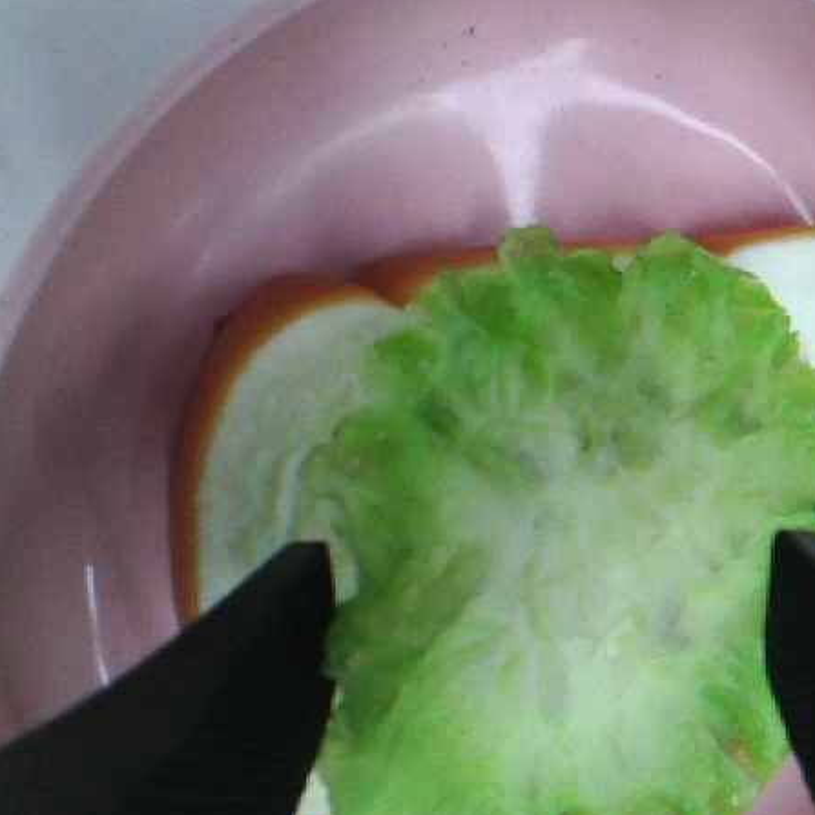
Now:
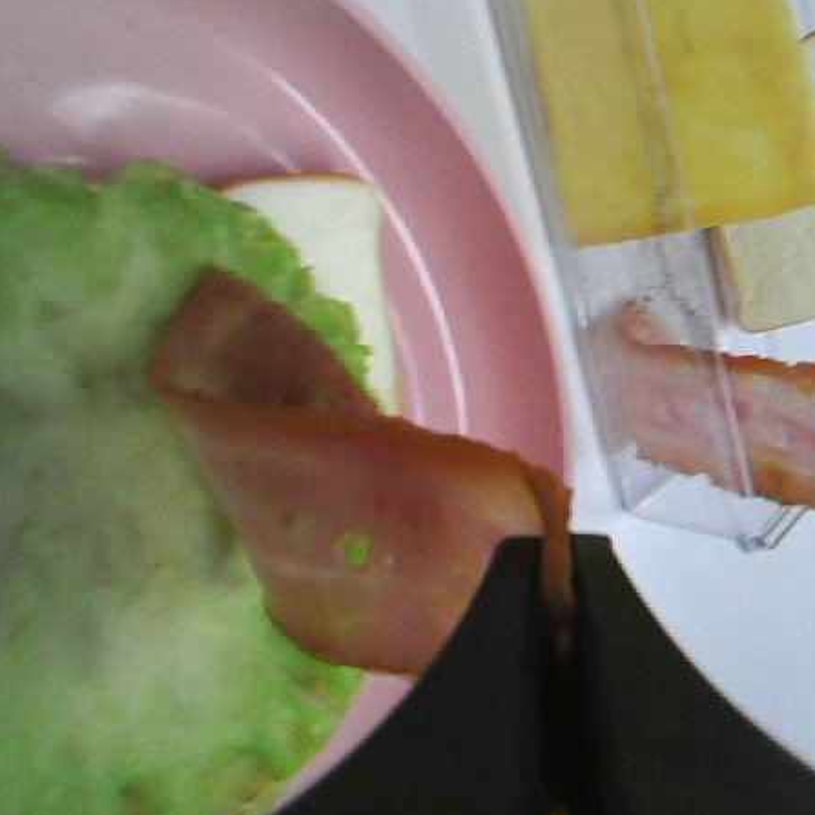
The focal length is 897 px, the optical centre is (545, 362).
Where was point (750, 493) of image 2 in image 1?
out of view
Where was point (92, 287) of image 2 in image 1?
[603, 356]
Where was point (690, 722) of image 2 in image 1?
on the gripper
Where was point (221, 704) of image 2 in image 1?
[656, 755]
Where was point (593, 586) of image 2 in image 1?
on the gripper
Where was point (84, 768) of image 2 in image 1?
[540, 791]
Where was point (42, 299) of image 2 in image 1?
[562, 368]
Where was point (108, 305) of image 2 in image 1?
[614, 374]
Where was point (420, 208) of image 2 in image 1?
out of view
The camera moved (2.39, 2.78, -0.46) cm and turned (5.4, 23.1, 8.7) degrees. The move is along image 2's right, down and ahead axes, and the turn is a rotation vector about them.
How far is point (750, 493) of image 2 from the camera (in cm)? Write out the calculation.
Match in image 1: out of view, so can't triangulate
Estimated depth ~ 26.3 cm
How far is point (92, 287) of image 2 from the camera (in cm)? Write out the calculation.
Match in image 1: (603, 356)
Lens distortion: small
Without the rotation = (603, 356) rotated by (-5.4, -23.1, -8.7) degrees = (235, 463)
Parallax in y = 463 - 287 = 176 px
Pixels from centre = 463 - 362 = 101 px
Depth = (focal length * move down - pixels from centre * move ahead) / parallax = (897 * 2.78 - 101 * (-0.46)) / 176 = (2493.66 - (-46.46)) / 176 = 2540.12 / 176 = 14.4 cm
